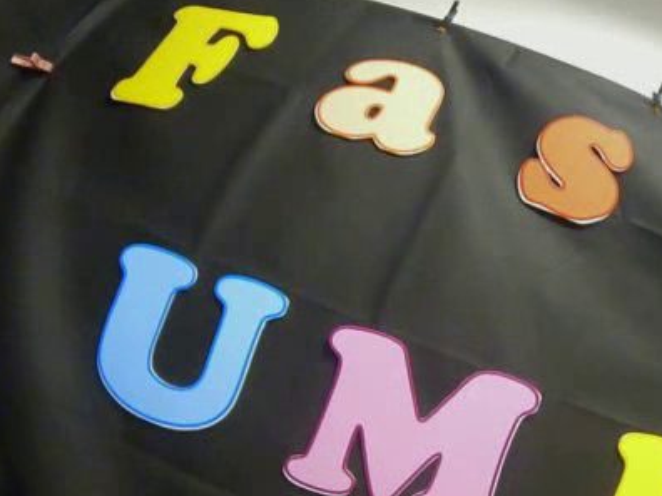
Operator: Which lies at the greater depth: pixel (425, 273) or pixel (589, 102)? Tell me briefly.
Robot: Pixel (589, 102), I'd say.
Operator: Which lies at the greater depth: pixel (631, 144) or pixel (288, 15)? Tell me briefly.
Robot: Pixel (288, 15), I'd say.
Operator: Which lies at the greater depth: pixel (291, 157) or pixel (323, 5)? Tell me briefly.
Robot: Pixel (323, 5), I'd say.
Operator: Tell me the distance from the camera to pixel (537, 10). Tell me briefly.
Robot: 53.0 inches or so.
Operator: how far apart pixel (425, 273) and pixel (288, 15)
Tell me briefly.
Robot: Close to 31.4 inches.
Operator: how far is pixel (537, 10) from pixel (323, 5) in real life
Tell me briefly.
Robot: Approximately 23.5 inches.
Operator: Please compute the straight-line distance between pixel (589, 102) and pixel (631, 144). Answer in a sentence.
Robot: I get 5.8 inches.
